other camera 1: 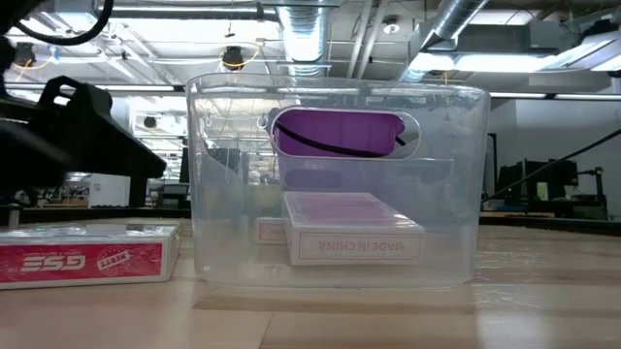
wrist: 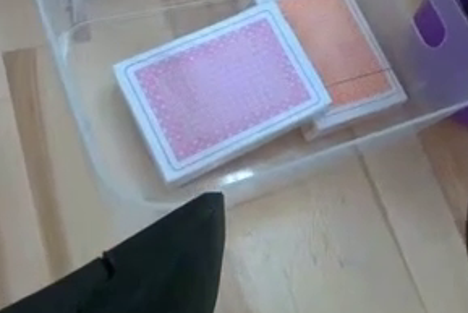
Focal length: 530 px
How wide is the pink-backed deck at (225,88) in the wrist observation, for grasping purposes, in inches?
3.6
